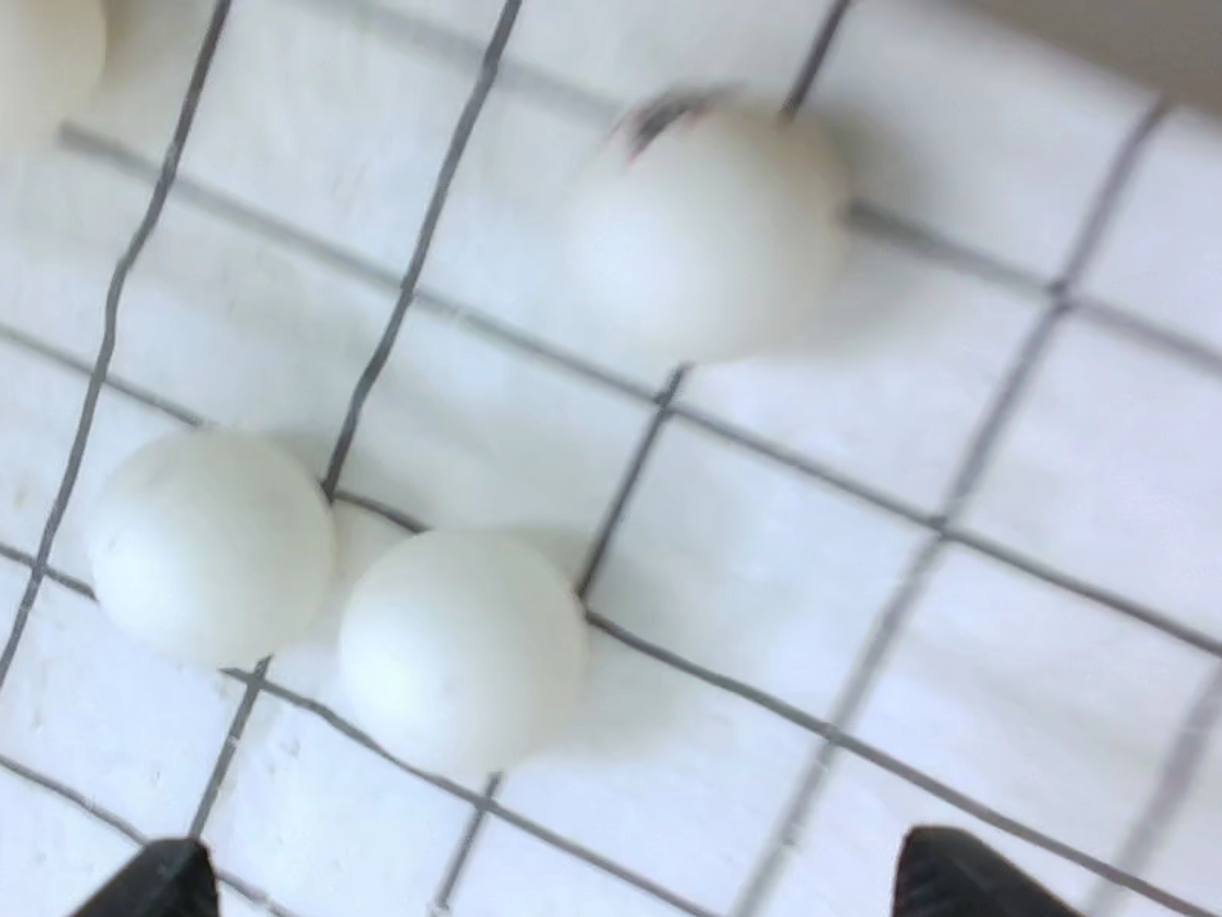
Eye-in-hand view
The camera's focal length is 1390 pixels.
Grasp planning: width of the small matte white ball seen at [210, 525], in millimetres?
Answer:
Approx. 40 mm
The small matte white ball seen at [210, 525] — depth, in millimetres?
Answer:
Approx. 222 mm
